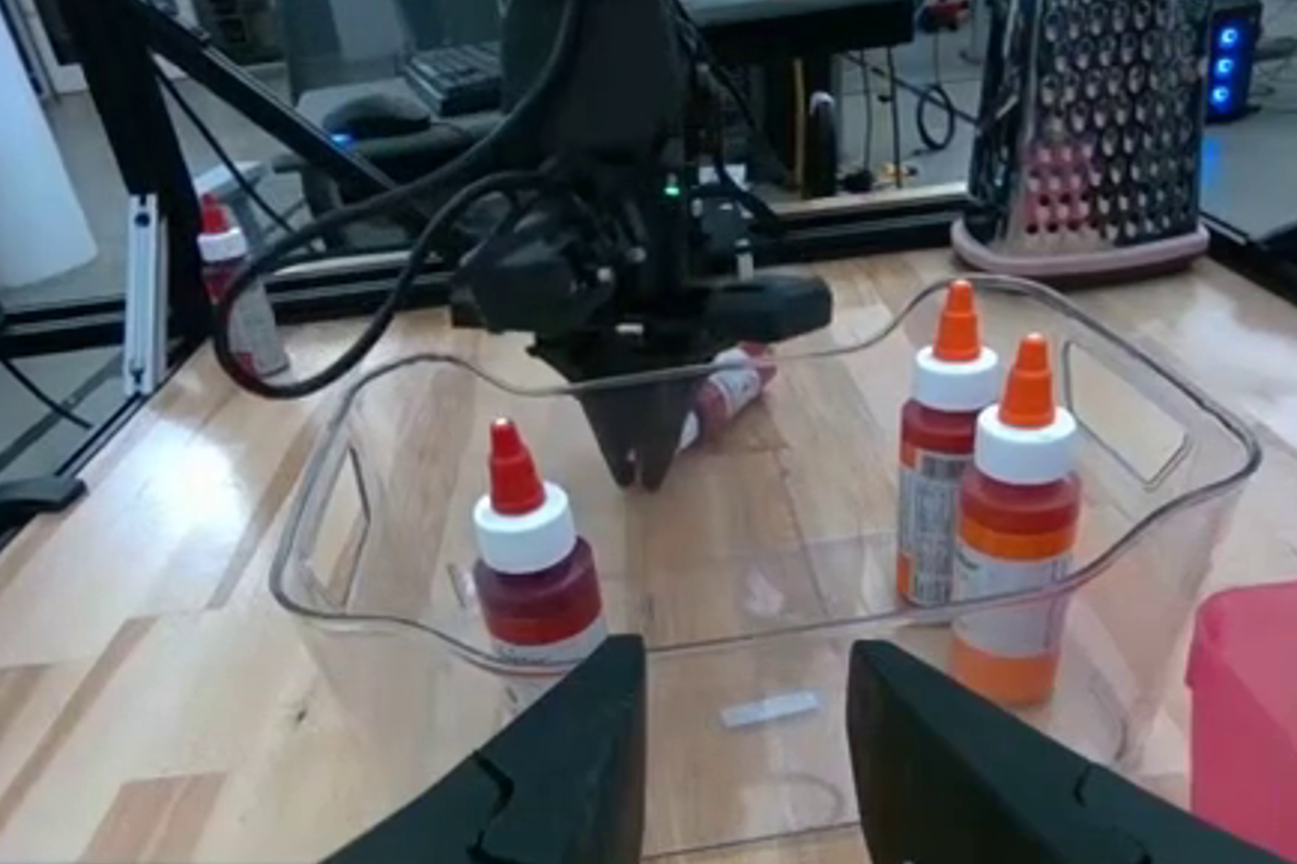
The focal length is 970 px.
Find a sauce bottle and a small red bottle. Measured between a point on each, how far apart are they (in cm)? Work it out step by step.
Sauce bottle: at (1020, 512), depth ≈ 27.8 cm
Small red bottle: at (533, 578), depth ≈ 25.7 cm
Gap in the image plane ≈ 13.8 cm
Depth gap = 27.8 - 25.7 = 2.1 cm
Straight-line distance = sqrt(gap in the image plane^2 + depth gap^2) = sqrt(13.8^2 + 2.1^2) = 14.0 cm
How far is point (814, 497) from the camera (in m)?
0.450
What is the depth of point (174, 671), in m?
0.387
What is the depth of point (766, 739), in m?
0.316
